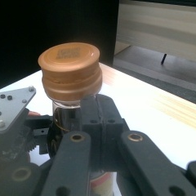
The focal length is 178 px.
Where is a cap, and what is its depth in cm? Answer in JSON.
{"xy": [69, 67], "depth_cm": 11.0}
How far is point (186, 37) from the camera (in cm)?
126.4
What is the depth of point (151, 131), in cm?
35.4
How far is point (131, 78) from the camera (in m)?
0.529
